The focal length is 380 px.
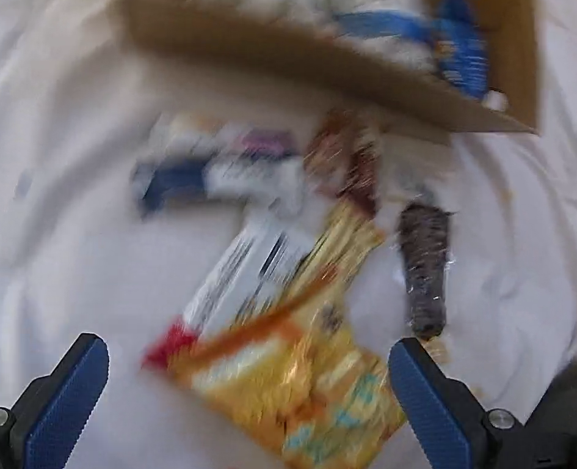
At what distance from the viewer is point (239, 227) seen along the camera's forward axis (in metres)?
0.205

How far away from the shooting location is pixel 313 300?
0.168 meters

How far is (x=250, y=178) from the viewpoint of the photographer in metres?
0.196

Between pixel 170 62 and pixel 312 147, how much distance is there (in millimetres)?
107

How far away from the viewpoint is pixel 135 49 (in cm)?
20.5

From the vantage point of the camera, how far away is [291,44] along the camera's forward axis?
17.4 centimetres

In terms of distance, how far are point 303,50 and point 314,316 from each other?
0.438 ft

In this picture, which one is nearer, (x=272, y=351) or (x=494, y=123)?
(x=272, y=351)

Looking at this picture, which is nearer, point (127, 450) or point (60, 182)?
point (127, 450)

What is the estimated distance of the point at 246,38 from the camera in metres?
0.175

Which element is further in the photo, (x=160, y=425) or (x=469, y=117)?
(x=469, y=117)

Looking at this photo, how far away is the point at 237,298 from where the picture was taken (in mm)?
179

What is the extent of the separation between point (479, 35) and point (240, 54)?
0.635 feet

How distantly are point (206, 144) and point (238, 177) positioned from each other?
0.082 ft

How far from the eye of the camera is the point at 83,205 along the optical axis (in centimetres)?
17.5

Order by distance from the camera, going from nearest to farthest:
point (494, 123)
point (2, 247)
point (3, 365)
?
point (3, 365), point (2, 247), point (494, 123)

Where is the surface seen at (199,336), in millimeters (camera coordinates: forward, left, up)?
(167, 41, -47)

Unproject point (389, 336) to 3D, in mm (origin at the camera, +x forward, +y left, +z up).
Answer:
(222, -64, -62)

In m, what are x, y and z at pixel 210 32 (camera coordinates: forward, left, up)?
(0.171, 0.038, 0.104)

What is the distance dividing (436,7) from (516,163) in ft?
0.567

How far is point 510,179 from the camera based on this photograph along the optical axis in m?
0.308

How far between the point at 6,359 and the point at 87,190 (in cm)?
9.7

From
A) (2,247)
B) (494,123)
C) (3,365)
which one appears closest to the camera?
(3,365)
